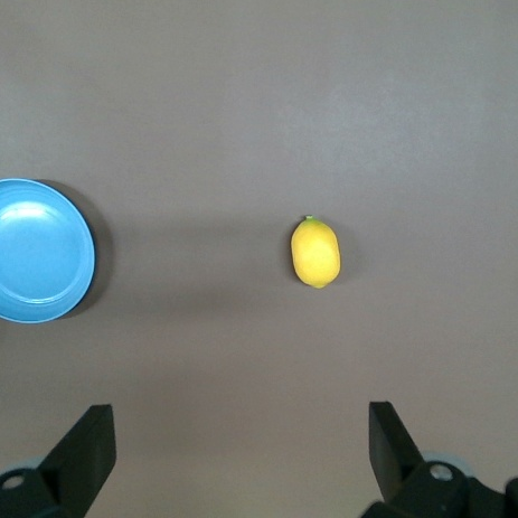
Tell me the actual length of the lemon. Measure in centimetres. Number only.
9.3
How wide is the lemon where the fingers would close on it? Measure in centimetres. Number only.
5.9
